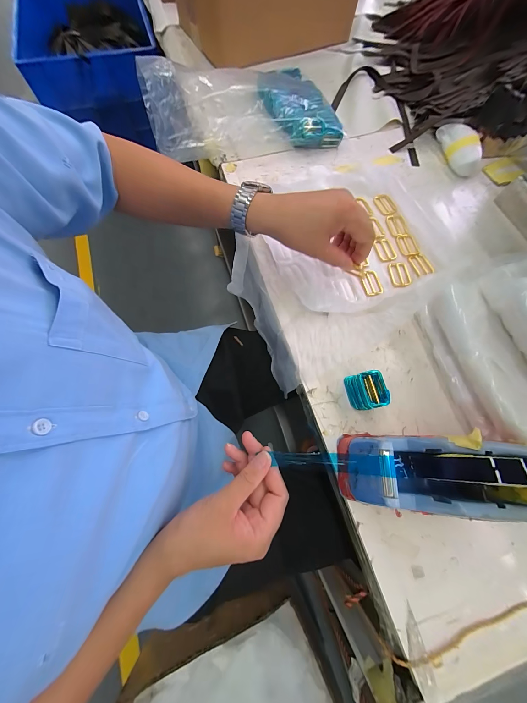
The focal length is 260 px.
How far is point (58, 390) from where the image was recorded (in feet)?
0.61

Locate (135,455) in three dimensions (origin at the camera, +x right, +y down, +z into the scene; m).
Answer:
(-0.119, 0.097, 0.237)

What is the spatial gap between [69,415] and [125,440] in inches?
2.23

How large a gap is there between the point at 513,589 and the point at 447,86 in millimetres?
880

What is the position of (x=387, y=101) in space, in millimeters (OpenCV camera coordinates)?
(277, -558, 571)

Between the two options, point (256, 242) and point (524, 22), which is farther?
point (524, 22)

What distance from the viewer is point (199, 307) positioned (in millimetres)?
1356

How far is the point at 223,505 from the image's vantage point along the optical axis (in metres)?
0.25

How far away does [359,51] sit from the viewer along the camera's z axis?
0.63 meters

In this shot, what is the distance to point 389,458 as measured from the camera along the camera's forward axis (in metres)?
0.24

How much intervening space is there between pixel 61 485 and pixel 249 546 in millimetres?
167

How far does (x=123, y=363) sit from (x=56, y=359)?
61 mm

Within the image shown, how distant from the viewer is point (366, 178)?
1.493ft

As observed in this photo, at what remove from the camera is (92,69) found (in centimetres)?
123.9

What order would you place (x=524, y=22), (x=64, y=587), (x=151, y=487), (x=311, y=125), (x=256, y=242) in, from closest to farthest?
(x=64, y=587)
(x=151, y=487)
(x=256, y=242)
(x=311, y=125)
(x=524, y=22)

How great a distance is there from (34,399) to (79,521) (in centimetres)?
9.3

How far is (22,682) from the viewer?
0.15 metres

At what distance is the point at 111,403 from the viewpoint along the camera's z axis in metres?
0.23

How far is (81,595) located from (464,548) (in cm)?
37.7

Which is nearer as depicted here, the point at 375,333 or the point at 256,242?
the point at 375,333

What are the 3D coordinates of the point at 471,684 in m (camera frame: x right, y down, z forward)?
(0.203, 0.325, 0.250)

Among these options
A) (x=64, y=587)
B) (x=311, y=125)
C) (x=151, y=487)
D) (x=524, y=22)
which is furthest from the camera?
(x=524, y=22)

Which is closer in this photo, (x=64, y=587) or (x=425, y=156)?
(x=64, y=587)
